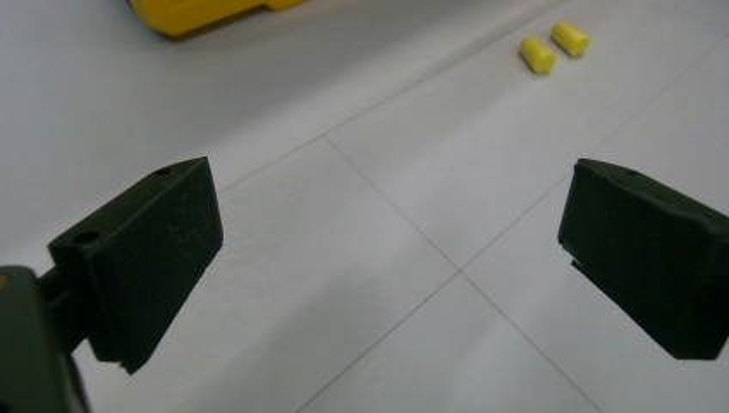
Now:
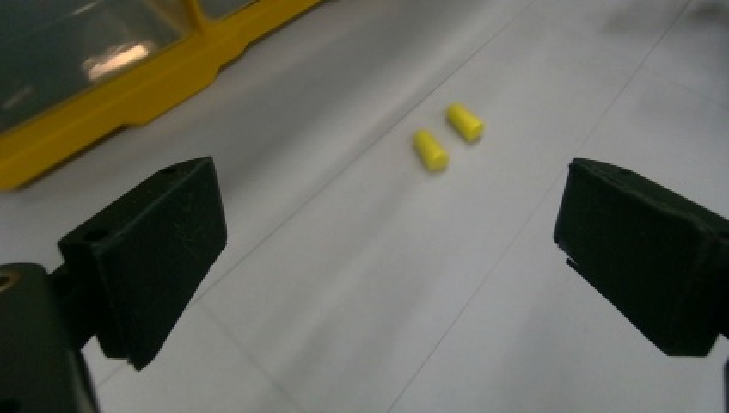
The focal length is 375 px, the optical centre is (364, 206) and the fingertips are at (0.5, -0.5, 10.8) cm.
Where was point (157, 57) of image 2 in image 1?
out of view
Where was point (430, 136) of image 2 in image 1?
[538, 42]
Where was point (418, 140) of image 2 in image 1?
[524, 47]
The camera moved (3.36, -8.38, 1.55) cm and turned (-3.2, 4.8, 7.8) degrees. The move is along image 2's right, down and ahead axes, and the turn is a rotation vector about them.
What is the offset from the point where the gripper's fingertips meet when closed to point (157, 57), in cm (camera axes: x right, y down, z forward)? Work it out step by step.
Match in image 1: out of view, so can't triangulate
Estimated depth ≈ 20.7 cm
Right of the camera ≈ -11.6 cm
Down from the camera ≈ -8.3 cm
Offset = (right, down, depth) − fingertips = (-11.6, -8.3, 20.7) − (0.5, -0.5, 10.8) = (-12.1, -7.8, 9.9) cm
Between the fingers? no
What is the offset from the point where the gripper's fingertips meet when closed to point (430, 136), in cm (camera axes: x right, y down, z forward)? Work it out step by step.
Match in image 1: (538, 42)
Lens distortion: small
With the camera's turn undone = (538, 42) rotated by (3.2, -4.8, -7.8) degrees = (481, 2)
Disparity in y = 2 − 136 = -134 px
Pixels from centre = 2 − 206 = -204 px
Depth = (focal length × move down − pixels from centre × move ahead) ÷ disparity = (375 × (-8.38) − (-204) × 1.55) ÷ (-134) = (-3142.5 − (-316.2)) ÷ (-134) = -2826.3 ÷ (-134) = 21.1 cm
Right of the camera = (x − centre x) × depth ÷ focal length = (430 − 364) × 21.1 ÷ 375 = 3.7 cm
Down from the camera = (y − centre y) × depth ÷ focal length = (136 − 206) × 21.1 ÷ 375 = -3.9 cm
Offset = (right, down, depth) − fingertips = (3.7, -3.9, 21.1) − (0.5, -0.5, 10.8) = (3.2, -3.4, 10.3) cm
Between the fingers? no
